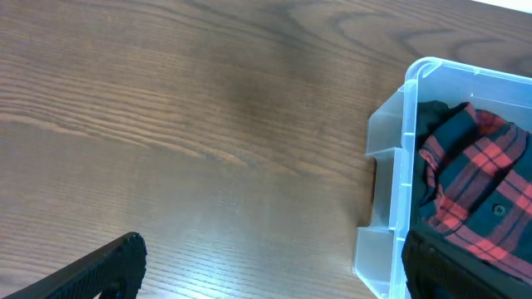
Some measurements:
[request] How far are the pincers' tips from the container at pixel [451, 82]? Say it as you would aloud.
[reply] Thirty-one centimetres.
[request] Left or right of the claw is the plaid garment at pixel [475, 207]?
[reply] Right.
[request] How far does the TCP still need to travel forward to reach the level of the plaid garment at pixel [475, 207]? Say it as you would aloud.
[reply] Sixteen centimetres.
